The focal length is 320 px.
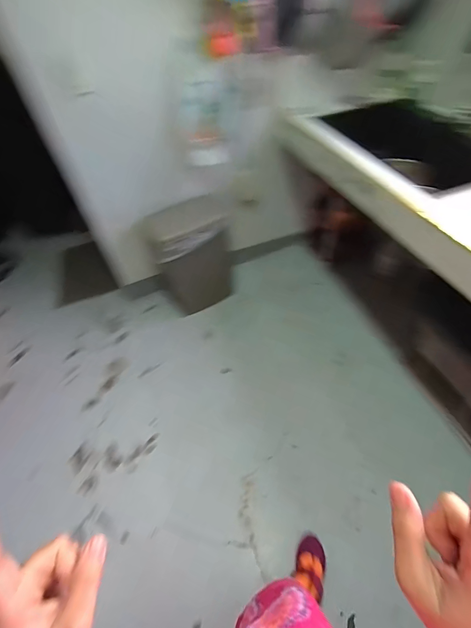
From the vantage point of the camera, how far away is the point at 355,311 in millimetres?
1567

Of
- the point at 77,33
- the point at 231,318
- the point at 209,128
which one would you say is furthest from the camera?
the point at 231,318

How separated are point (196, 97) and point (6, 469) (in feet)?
5.699

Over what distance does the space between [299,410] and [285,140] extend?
1274mm

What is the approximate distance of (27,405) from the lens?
1.575 meters

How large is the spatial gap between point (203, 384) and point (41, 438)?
2.519 feet

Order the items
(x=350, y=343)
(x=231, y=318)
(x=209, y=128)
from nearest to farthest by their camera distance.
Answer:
(x=209, y=128)
(x=350, y=343)
(x=231, y=318)

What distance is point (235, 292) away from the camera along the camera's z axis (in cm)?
176.7

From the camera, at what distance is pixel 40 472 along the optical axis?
1413 millimetres

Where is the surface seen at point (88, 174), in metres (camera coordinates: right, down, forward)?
(-0.574, -0.547, 1.254)

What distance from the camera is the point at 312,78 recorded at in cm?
133.7

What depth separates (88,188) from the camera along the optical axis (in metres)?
1.316

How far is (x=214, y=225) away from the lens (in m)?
1.541

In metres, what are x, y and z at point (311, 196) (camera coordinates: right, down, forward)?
(0.394, -0.609, 1.656)

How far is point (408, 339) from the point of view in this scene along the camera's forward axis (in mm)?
1409

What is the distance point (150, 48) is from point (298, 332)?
4.244 ft

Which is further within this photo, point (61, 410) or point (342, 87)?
point (61, 410)

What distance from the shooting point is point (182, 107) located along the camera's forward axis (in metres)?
1.265

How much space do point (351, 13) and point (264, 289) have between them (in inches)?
45.56

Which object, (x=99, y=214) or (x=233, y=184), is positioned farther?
(x=233, y=184)

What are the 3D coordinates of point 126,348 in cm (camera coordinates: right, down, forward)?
(-57.0, 17.8, 170.6)

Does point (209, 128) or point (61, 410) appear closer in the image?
point (209, 128)

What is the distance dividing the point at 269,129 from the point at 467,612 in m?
1.635
